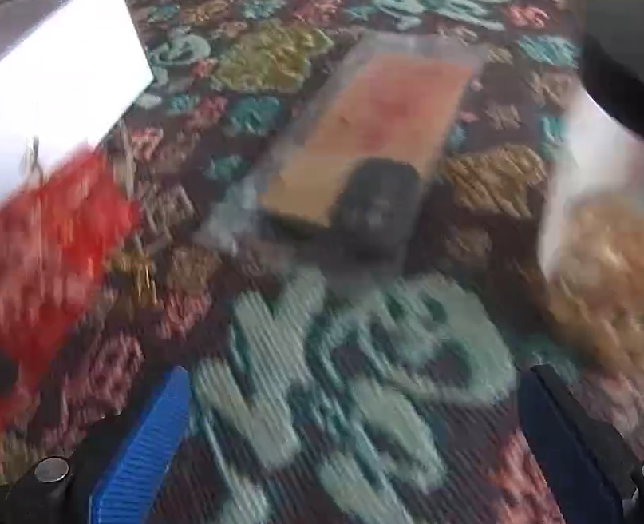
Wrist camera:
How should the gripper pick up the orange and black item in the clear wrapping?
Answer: Grip gently across its narrow sides
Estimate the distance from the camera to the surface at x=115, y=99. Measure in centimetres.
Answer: 31.8 centimetres
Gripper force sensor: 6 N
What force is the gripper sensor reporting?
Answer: 6 N
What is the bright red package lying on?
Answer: It is lying on a dark patterned fabric.
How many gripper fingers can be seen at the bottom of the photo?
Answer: Two
